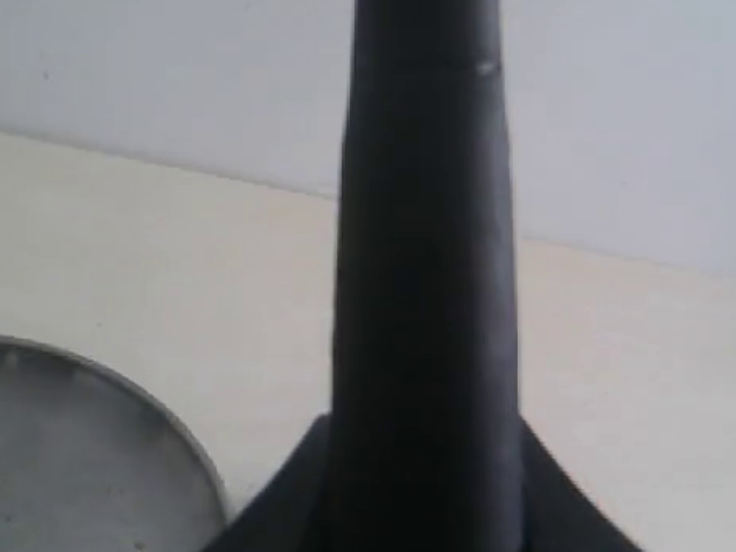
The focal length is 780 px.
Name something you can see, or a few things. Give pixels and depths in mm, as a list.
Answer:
- plate [24, 502]: 322 mm
- black handle [423, 231]: 75 mm

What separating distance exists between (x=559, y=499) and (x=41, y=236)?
1.332 ft

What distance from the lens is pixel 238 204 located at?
1.746ft

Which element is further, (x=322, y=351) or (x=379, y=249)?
(x=322, y=351)

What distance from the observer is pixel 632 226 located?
729 millimetres

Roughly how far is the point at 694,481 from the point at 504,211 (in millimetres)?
530

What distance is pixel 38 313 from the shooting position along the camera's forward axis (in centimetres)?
39.7

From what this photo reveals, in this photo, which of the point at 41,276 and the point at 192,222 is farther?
the point at 192,222

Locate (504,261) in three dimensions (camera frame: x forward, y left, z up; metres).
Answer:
(0.078, -0.014, 0.001)

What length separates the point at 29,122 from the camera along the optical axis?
485mm

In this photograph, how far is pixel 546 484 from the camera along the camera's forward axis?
0.086 metres

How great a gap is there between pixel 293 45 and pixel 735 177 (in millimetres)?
462

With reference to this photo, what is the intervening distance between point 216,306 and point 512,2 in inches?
10.68

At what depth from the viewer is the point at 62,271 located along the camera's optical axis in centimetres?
42.4

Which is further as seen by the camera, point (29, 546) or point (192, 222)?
point (192, 222)

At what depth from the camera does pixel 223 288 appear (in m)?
0.466

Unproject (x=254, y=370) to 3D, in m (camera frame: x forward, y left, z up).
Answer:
(0.429, 0.061, -0.051)

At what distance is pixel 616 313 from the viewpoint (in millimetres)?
660
